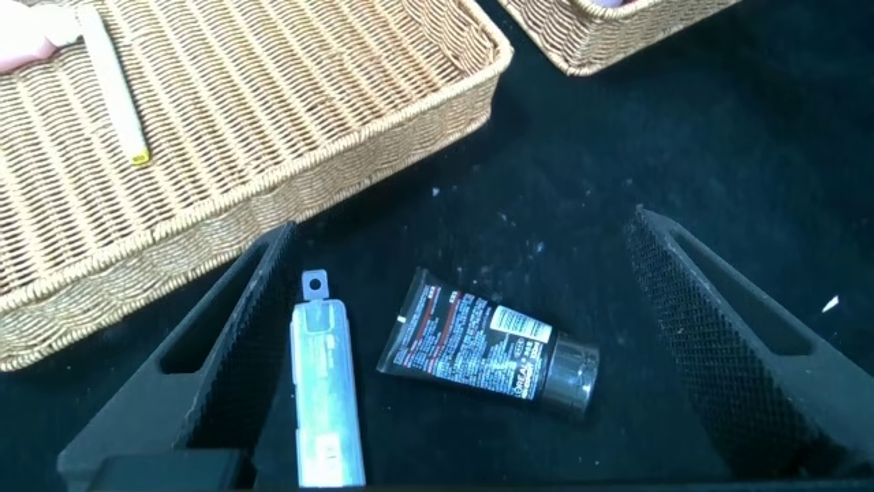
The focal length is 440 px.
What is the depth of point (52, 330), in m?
0.254
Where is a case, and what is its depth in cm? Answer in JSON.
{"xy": [325, 397], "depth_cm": 26.7}
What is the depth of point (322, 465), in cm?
25.1
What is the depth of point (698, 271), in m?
0.097
